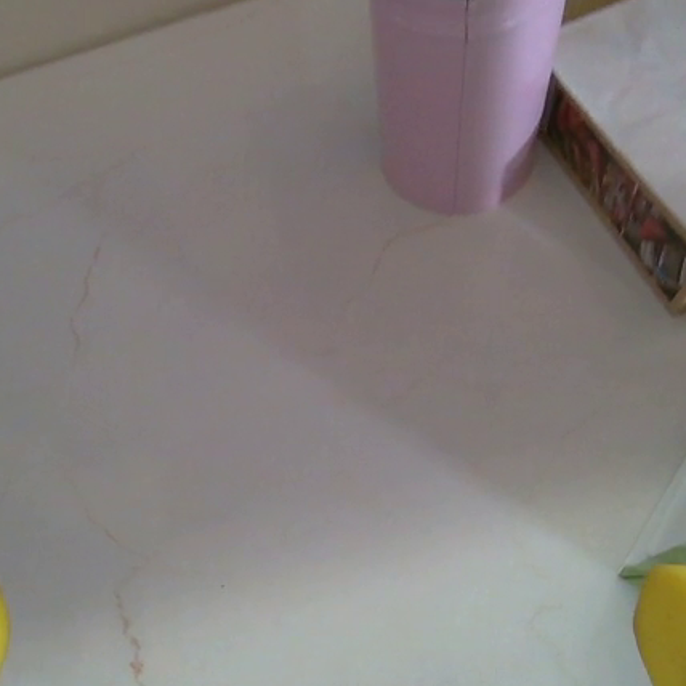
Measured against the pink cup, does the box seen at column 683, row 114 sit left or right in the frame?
Right

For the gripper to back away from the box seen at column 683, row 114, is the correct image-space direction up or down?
Down

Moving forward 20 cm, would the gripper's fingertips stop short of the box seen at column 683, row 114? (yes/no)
Yes

